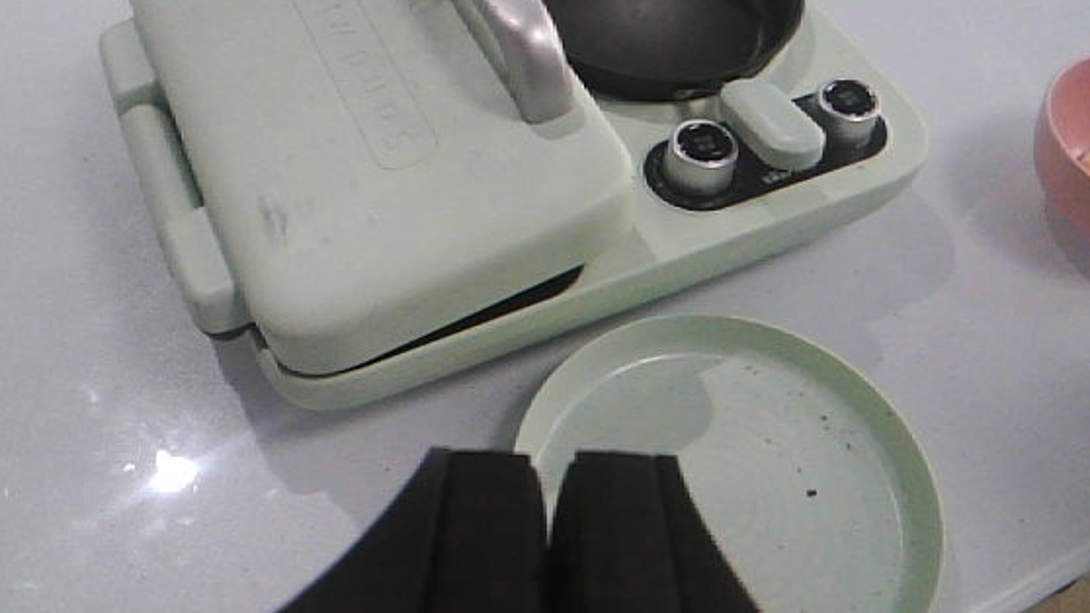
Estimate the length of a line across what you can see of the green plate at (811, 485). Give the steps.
Real size ~ 18.2 cm
Edge pixels: (581, 350), (933, 598)
Size in the image = sqrt((933 - 581)**2 + (598 - 350)**2) = 431 px
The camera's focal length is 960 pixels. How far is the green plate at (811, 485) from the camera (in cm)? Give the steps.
Depth = focal length * real size / size in the image = 960 * 18.2 / 431 = 40.5 cm
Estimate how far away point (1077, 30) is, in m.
0.649
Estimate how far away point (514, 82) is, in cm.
39.4
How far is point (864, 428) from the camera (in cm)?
45.0
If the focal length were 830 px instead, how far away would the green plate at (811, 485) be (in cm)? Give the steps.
Depth = focal length * real size / size in the image = 830 * 18.2 / 431 = 35.0 cm
